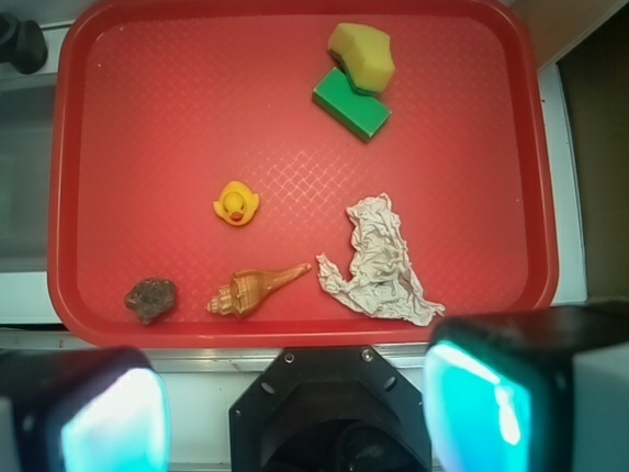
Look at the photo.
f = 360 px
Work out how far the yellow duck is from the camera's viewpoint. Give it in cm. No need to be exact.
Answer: 28 centimeters
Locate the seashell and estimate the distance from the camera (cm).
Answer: <251, 290>, 26 centimeters
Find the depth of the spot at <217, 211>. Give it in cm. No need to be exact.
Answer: 28 centimeters
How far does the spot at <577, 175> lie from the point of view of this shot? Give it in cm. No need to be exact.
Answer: 32 centimeters
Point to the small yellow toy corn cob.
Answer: This image doesn't seem to have a small yellow toy corn cob in it.
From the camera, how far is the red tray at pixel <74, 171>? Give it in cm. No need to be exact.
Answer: 28 centimeters
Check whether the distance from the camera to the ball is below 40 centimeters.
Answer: I don't see the ball anywhere in the frame.
